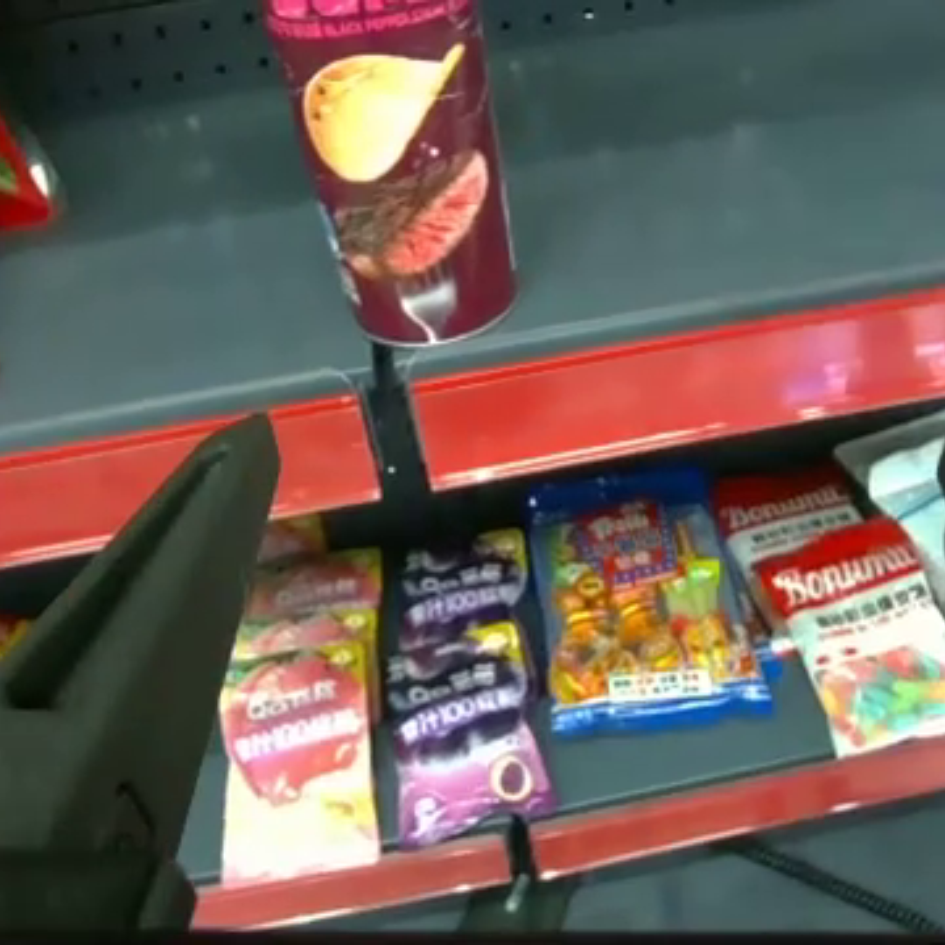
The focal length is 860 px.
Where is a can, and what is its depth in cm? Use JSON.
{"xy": [384, 64], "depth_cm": 24.8}
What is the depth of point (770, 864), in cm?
95.0
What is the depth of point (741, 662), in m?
0.647
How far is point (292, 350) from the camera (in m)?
0.319
